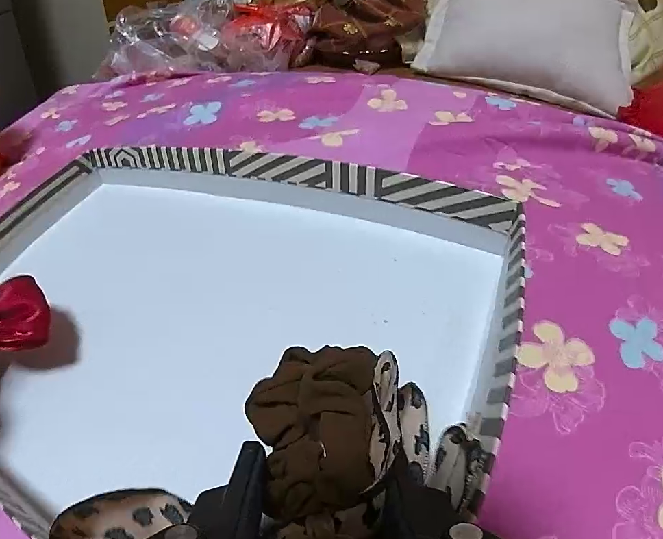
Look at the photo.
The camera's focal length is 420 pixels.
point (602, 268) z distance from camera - 0.22 metres
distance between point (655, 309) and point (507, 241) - 0.10 metres
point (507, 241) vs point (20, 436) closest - point (20, 436)
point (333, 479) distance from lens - 0.09 metres
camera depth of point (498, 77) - 0.66 metres
